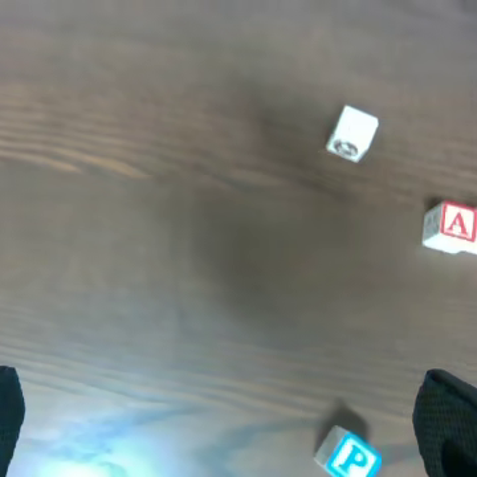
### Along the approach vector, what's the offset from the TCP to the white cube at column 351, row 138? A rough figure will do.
29 cm

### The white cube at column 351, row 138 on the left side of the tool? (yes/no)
No

